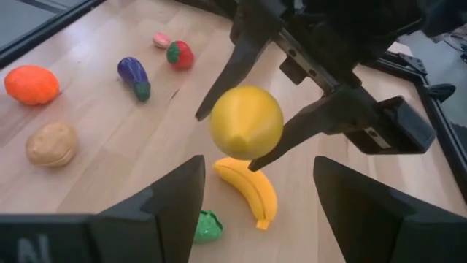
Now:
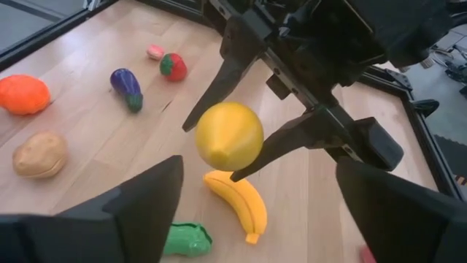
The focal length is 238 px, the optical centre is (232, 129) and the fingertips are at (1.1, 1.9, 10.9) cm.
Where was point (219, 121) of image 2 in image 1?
[236, 106]
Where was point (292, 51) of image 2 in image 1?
[310, 29]
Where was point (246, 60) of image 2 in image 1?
[260, 42]
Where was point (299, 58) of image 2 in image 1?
[317, 35]
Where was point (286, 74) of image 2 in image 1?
[303, 55]
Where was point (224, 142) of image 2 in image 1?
[243, 128]
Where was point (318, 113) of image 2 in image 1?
[338, 95]
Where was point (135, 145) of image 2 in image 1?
[144, 133]
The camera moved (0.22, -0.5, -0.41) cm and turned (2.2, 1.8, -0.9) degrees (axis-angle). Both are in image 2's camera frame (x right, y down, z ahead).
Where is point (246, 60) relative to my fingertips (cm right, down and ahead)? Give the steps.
In image 1: (260, 42)
Lens distortion: small
Without the rotation = (260, 42) rotated by (-2.2, -1.8, 0.9) degrees = (253, 53)
Disparity in x = 253 - 246 = 7 px, too small to triangulate
Depth ≈ 15.8 cm
Right of the camera = (x - centre x) × depth / focal length = (246 - 232) × 15.8 / 238 = 0.9 cm
Down from the camera = (y - centre y) × depth / focal length = (60 - 129) × 15.8 / 238 = -4.6 cm
From the fingertips = (right, down, depth) - fingertips = (0.9, -4.6, 15.8) - (1.1, 1.9, 10.9) = (-0.2, -6.5, 4.9) cm
Between the fingers? no
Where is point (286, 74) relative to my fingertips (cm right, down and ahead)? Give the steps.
In image 1: (303, 55)
Lens distortion: small
Without the rotation = (303, 55) rotated by (-2.2, -1.8, 0.9) degrees = (295, 67)
Disparity in x = 295 - 286 = 9 px, too small to triangulate
Depth ≈ 17.3 cm
Right of the camera = (x - centre x) × depth / focal length = (286 - 232) × 17.3 / 238 = 3.9 cm
Down from the camera = (y - centre y) × depth / focal length = (74 - 129) × 17.3 / 238 = -4.0 cm
From the fingertips = (right, down, depth) - fingertips = (3.9, -4.0, 17.3) - (1.1, 1.9, 10.9) = (2.8, -5.9, 6.4) cm
Between the fingers? no
